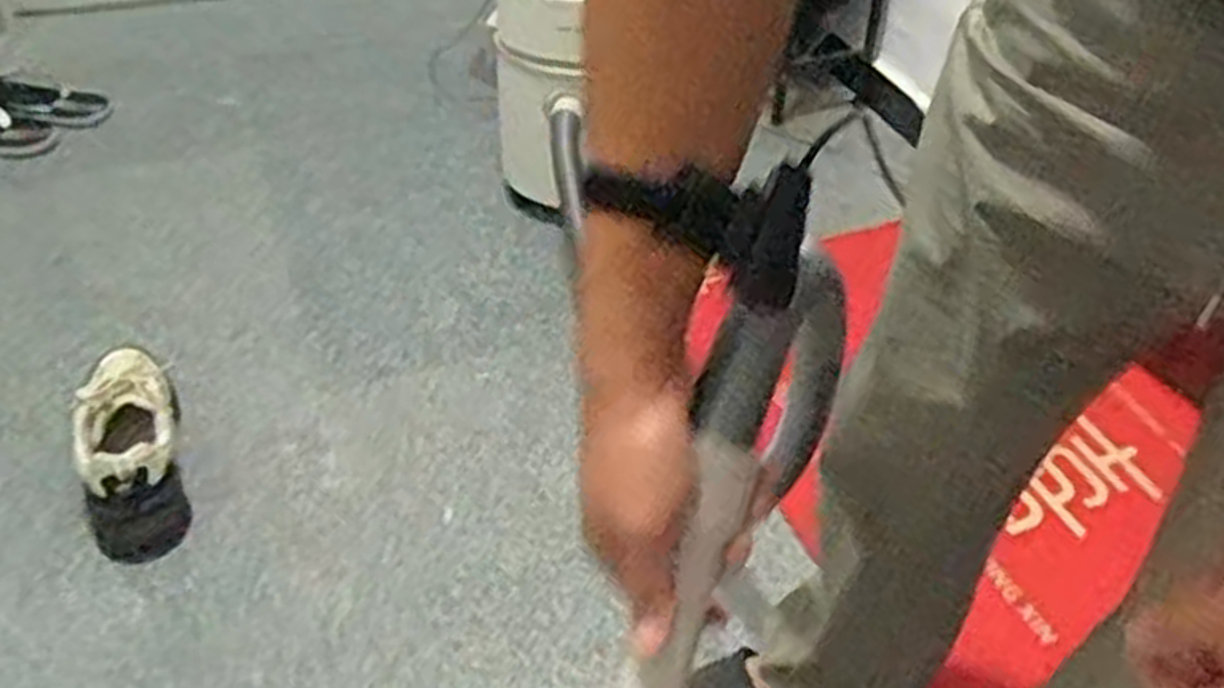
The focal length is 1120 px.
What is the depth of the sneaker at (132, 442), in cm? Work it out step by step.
Edges: (119, 346), (144, 563)
Physical size parallel to the image plane ~ 24.1 cm
Apparent size = sqrt((144 - 119)**2 + (563 - 346)**2) = 218 px
Distance from the camera = focal length * physical size / apparent size = 1120 * 24.1 / 218 = 123.8 cm
